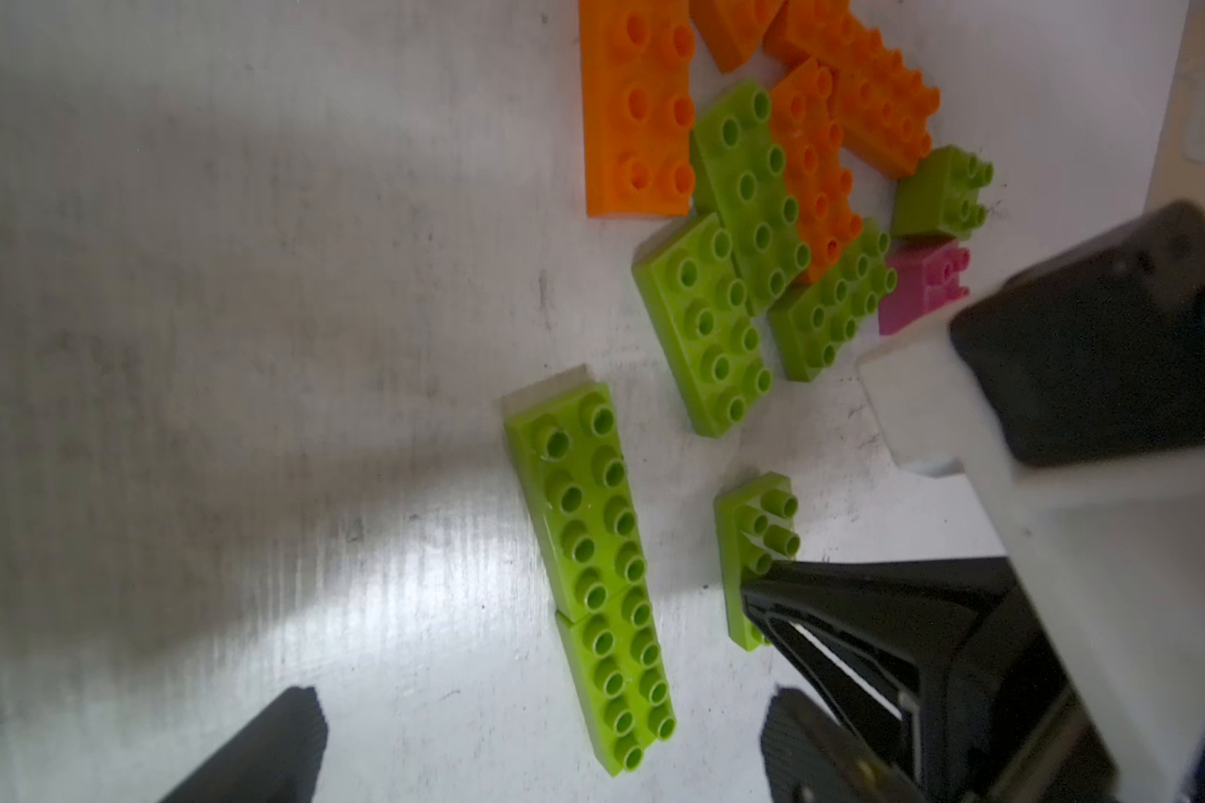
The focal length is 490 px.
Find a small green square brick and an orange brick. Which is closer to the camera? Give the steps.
Small green square brick: at (938, 208), depth ~ 20.4 cm
Orange brick: at (637, 34), depth ~ 12.6 cm
Comparison: 12.6 < 20.4
Closer: orange brick
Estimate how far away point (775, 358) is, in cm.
19.4
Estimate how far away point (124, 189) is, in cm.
9.0
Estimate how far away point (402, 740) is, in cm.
13.8
